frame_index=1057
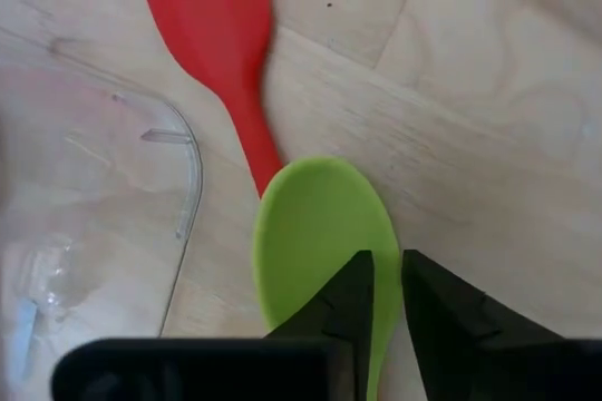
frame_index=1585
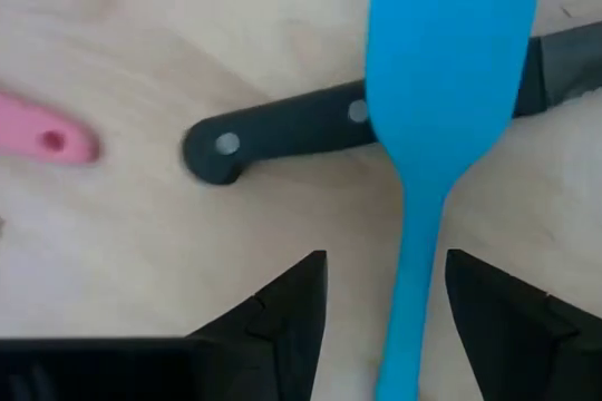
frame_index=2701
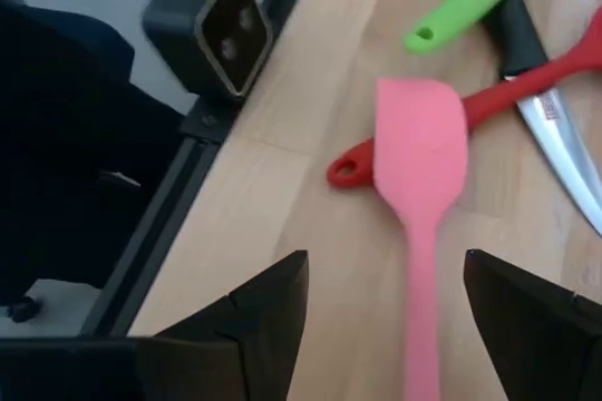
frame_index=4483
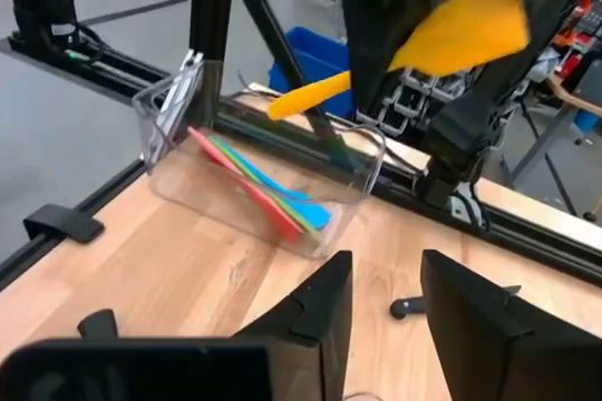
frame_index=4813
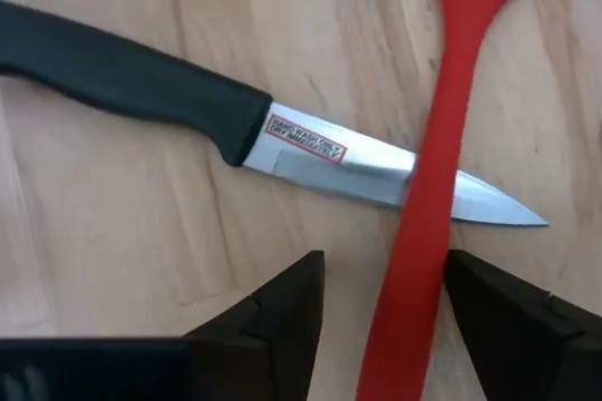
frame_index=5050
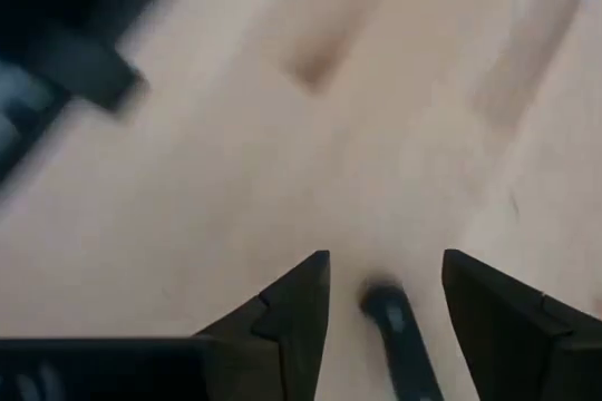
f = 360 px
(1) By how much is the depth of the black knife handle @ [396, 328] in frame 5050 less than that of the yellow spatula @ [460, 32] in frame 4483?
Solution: 5.2 cm
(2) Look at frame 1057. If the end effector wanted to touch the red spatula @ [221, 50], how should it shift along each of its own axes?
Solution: Left 5.5 cm, up 6.1 cm, forward 3.8 cm
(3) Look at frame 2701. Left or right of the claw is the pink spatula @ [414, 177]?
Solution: Right
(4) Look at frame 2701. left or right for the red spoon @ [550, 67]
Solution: Right
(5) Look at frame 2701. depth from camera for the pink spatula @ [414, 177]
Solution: About 14.4 cm
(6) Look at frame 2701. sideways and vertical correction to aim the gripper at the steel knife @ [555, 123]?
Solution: Right 8.3 cm, up 3.2 cm
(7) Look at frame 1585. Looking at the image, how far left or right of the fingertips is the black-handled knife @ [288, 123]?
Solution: Left 3.0 cm
